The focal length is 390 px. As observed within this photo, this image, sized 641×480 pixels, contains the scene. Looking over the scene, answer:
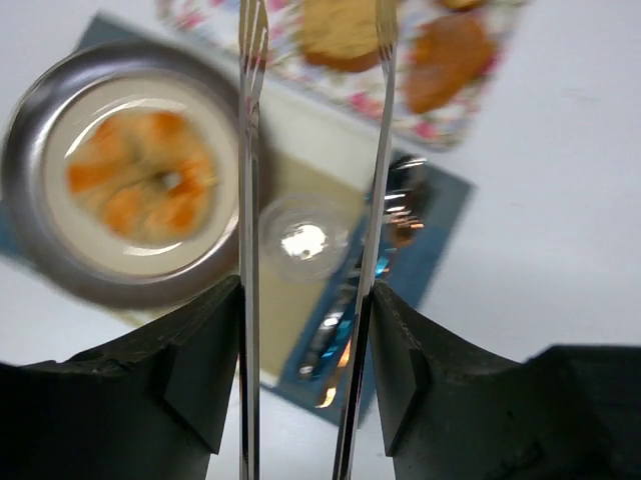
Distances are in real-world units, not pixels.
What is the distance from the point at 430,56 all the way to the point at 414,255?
0.172 m

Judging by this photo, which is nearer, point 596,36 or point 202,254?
point 202,254

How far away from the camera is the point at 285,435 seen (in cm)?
34.1

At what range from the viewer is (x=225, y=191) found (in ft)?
1.087

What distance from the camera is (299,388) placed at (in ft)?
1.102

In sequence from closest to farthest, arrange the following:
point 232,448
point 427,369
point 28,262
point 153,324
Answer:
point 427,369 < point 153,324 < point 28,262 < point 232,448

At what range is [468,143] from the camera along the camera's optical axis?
0.350 meters

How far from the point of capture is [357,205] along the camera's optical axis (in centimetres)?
34.4

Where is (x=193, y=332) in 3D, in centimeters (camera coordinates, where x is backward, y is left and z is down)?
(-9.2, 3.0, 2.1)

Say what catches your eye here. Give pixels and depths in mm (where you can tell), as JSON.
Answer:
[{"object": "silver-rimmed plate", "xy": [41, 110], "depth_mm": 318}, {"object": "flowered tray", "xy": [431, 125], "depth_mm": 347}, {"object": "bread", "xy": [140, 190], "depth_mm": 299}, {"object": "small glass", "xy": [303, 238]}]

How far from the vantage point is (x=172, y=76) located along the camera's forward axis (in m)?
0.326

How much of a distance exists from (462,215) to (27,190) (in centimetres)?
36.7

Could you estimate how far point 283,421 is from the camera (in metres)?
0.341

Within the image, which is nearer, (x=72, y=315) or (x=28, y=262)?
(x=28, y=262)

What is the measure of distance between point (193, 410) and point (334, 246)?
25.6cm

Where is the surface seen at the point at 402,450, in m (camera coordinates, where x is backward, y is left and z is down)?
(-0.086, -0.018, 0.046)

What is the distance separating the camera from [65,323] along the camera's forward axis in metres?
0.343

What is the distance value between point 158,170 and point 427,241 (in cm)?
22.9
